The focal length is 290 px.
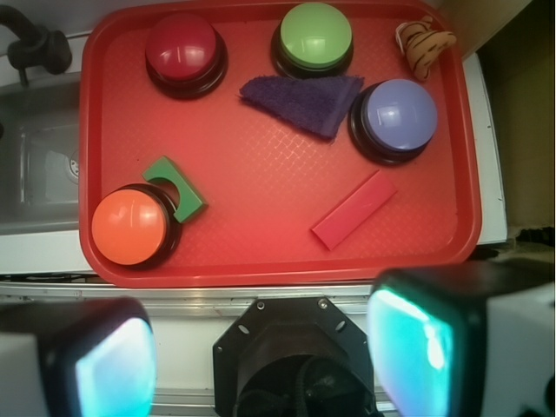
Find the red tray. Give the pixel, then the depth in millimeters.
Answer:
(261, 261), 298 millimeters

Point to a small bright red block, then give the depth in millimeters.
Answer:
(354,209), 294 millimeters

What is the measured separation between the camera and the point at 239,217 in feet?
0.987

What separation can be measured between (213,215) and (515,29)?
1.304 feet

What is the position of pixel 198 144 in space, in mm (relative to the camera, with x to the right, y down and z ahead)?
(-70, -73, 306)

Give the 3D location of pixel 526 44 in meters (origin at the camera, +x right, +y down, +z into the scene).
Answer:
(0.287, -0.184, 0.270)

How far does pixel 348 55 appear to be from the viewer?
28.9 centimetres

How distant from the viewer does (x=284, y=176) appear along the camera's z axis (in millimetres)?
304

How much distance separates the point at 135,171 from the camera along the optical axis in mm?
304

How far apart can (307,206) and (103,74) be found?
27.3cm

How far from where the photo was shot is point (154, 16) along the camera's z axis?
30.7 cm

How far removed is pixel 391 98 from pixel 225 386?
12.73 inches

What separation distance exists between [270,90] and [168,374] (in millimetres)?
311

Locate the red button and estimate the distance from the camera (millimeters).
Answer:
[182,50], 277 millimeters

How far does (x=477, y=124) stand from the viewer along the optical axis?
31.5 cm

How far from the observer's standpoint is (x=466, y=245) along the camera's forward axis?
0.938 ft

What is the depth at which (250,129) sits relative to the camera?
308 millimetres
